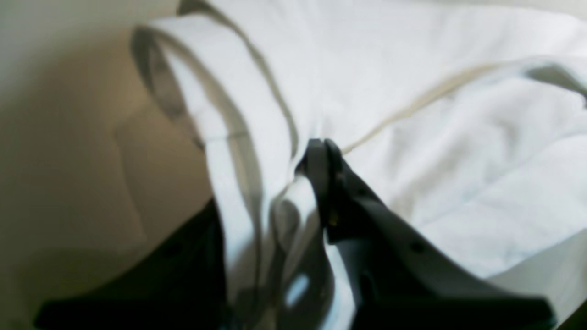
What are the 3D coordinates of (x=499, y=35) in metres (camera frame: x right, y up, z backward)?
(0.162, 0.107, -0.198)

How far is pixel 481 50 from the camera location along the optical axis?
195mm

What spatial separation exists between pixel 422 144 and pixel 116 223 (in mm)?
200

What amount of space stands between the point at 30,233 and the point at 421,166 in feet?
0.775

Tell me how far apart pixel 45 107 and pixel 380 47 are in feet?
0.672

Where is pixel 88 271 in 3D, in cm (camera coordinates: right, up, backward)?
(-11.7, -5.8, -13.7)

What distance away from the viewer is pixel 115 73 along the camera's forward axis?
5.52 inches

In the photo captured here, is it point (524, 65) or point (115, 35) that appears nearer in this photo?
point (115, 35)

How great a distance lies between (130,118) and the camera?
143 millimetres

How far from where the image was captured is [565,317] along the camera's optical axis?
23.0 cm

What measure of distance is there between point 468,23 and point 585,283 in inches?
10.92

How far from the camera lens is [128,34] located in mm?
141

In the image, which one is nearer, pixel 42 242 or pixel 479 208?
pixel 42 242

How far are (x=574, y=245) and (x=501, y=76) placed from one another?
18.7 cm

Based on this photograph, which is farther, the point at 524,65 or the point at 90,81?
the point at 524,65

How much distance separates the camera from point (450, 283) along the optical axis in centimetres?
5.5

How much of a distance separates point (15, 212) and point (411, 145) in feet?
0.774

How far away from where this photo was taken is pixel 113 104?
0.140 m

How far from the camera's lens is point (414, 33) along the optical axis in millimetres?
183

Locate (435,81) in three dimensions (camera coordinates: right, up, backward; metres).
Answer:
(0.102, 0.064, -0.185)

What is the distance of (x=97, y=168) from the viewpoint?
0.456 ft
